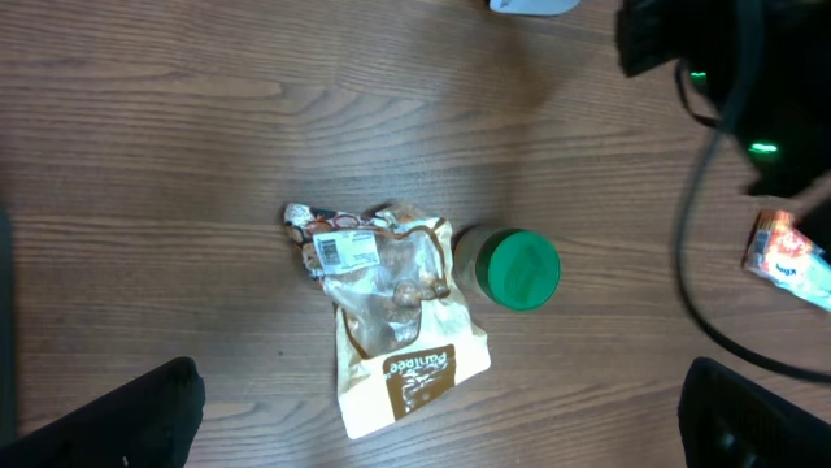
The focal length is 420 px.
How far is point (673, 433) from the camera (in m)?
0.502
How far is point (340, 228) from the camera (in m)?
0.344
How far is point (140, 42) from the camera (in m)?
0.335
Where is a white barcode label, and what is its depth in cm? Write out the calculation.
Location: (344, 247)
Opposite edges: (319, 256), (376, 244)
Size in the image = √((376 - 319)² + (256 - 244)²) = 58 px
True size ≈ 4.8 cm
Depth = focal length × true size / size in the image = 420 × 4.8 / 58 = 34.8 cm
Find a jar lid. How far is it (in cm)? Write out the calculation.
Location: (517, 264)
Opposite edges: (477, 271), (560, 271)
Size in the image = 560 - 477 = 83 px
True size ≈ 7.0 cm
Depth = focal length × true size / size in the image = 420 × 7.0 / 83 = 35.4 cm
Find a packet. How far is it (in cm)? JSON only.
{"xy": [410, 343], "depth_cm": 37.0}
